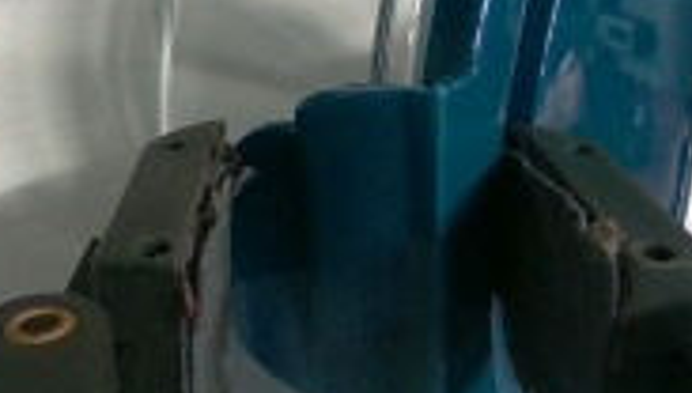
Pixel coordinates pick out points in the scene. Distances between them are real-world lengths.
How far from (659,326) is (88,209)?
0.113m

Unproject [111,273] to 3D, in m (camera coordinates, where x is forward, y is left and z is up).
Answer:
(0.072, 0.021, -0.007)

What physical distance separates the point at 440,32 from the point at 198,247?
3.7 cm

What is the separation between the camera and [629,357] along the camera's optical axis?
72 mm

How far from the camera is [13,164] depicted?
0.149 m

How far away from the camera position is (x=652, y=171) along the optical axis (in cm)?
18.8

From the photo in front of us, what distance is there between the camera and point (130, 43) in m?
0.186

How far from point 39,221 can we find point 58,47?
4.4 centimetres

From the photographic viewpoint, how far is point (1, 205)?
0.469ft

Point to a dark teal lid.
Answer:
(569, 35)

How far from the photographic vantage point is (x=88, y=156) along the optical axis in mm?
161

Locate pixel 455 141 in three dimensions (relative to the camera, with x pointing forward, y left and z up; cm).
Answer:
(8.8, -1.1, 0.6)

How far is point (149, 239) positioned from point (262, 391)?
0.106m

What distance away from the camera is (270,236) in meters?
0.103

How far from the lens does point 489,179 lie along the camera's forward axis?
0.096 metres
